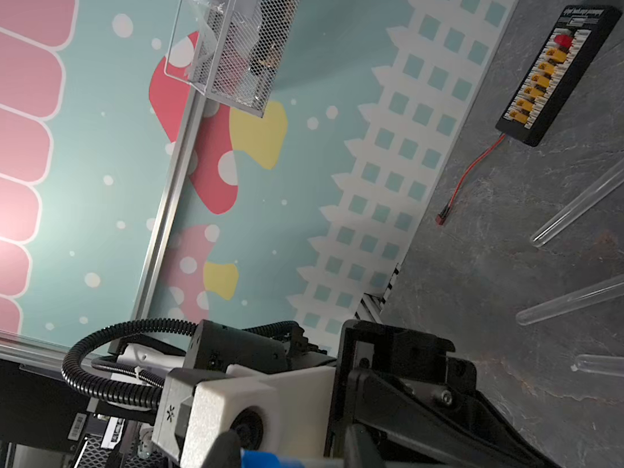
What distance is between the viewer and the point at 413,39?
667 mm

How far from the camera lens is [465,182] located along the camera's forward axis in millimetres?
587

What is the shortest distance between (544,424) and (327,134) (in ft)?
1.626

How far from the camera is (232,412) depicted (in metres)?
0.135

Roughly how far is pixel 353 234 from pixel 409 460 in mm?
593

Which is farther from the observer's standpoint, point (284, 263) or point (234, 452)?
point (284, 263)

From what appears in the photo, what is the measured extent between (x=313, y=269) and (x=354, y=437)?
0.664m

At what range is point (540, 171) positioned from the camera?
460 millimetres

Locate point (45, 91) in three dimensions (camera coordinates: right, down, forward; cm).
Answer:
(-42.5, -21.1, 58.9)

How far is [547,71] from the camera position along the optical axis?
0.465 m

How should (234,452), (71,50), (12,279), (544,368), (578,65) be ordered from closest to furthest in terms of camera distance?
(234,452) → (544,368) → (578,65) → (71,50) → (12,279)

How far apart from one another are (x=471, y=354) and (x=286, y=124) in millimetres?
437

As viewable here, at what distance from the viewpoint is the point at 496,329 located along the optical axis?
0.450 m

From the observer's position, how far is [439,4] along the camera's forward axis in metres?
0.659

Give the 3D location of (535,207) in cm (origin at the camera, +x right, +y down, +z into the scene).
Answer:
(25.0, -2.7, 44.8)

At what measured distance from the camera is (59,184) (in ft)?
2.068

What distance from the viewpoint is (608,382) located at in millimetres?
325

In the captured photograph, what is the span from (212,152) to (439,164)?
0.416 m

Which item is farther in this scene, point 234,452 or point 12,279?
point 12,279

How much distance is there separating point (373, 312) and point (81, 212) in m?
0.555

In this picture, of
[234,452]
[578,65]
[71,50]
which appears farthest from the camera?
[71,50]

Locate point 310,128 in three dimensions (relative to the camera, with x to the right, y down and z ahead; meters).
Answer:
(-0.004, -0.171, 0.676)

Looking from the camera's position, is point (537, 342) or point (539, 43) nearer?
point (537, 342)
